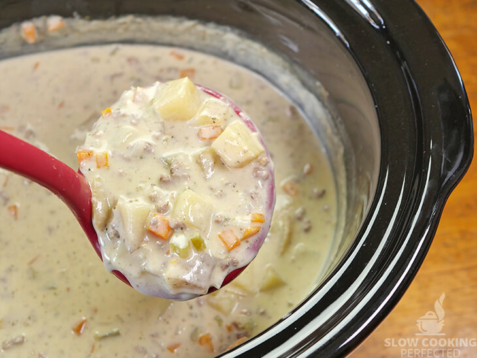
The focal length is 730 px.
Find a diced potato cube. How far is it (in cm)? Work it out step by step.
Pixel: (132, 221)
Opposite edges: (130, 200), (135, 249)
Size in the image = sqrt((135 - 130)**2 + (249 - 200)**2) = 49 px
Actual size ~ 2.1 cm
Depth = focal length * actual size / size in the image = 730 * 2.1 / 49 = 31.3 cm
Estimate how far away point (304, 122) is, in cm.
42.2
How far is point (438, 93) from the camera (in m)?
0.326
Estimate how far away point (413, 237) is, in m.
0.299
